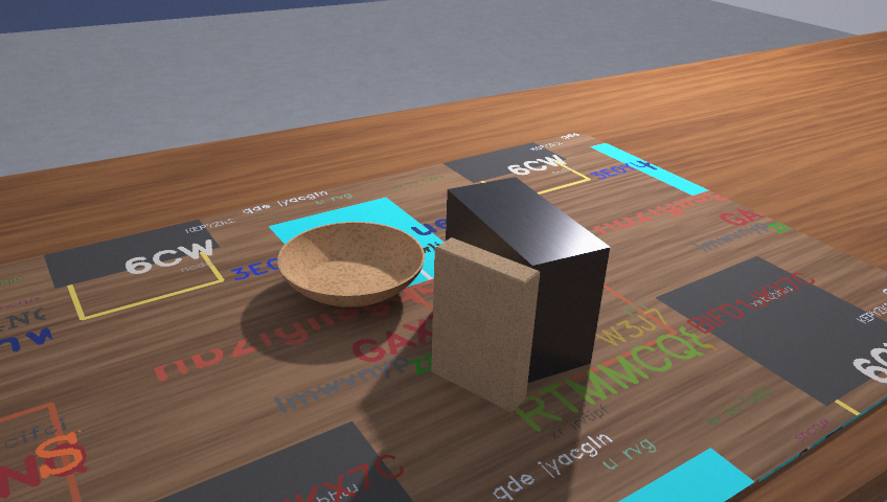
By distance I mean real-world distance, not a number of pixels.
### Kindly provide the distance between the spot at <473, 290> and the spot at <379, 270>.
Roughly 14 centimetres

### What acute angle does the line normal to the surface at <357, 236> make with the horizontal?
Roughly 40 degrees

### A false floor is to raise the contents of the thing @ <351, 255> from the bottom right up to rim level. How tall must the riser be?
Roughly 2 centimetres

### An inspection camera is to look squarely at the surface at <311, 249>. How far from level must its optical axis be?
Roughly 43 degrees

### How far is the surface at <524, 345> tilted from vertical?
Roughly 0 degrees

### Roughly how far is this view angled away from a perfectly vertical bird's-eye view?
Roughly 60 degrees

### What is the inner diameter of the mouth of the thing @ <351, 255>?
Roughly 9 centimetres

